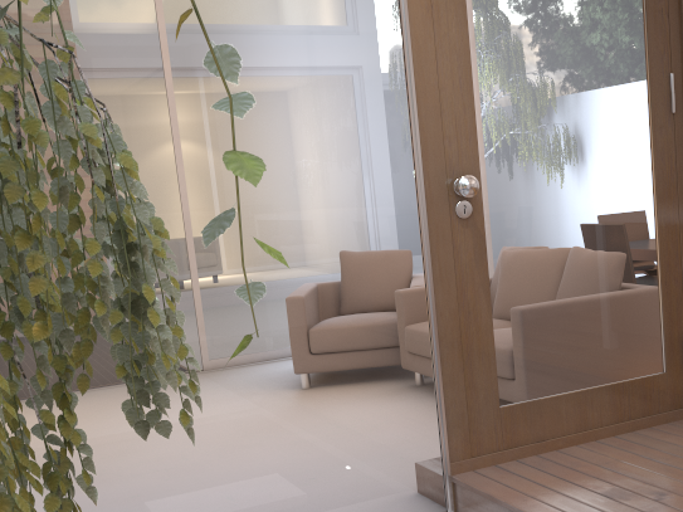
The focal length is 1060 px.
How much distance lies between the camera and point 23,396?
3242mm

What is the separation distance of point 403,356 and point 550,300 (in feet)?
1.89

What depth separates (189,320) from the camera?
3.37 meters

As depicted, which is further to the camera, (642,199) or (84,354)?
(642,199)

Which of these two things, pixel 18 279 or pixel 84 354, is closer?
pixel 18 279

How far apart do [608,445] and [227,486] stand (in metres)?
1.29

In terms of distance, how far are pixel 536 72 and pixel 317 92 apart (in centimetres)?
76

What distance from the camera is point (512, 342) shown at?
3703mm

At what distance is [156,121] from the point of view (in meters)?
3.33

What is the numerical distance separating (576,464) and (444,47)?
1464 mm

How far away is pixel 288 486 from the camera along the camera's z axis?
3.47 m

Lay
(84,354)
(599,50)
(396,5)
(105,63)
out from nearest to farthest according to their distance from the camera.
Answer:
(84,354) → (105,63) → (396,5) → (599,50)

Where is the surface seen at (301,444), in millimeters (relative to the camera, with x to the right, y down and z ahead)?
(-113, 594, 3479)

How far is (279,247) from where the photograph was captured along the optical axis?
3.44 meters

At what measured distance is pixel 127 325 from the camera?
1.28 meters

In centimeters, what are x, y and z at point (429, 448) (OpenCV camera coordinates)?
(29, 65, 361)

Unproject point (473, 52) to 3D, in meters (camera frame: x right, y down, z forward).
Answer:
(0.42, -0.68, 3.62)

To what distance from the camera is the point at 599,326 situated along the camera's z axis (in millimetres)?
3813

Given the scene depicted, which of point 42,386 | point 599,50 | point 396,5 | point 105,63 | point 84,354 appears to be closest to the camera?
point 42,386

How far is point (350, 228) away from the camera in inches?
138

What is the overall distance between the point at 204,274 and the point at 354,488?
0.83 meters

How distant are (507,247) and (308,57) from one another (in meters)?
0.89
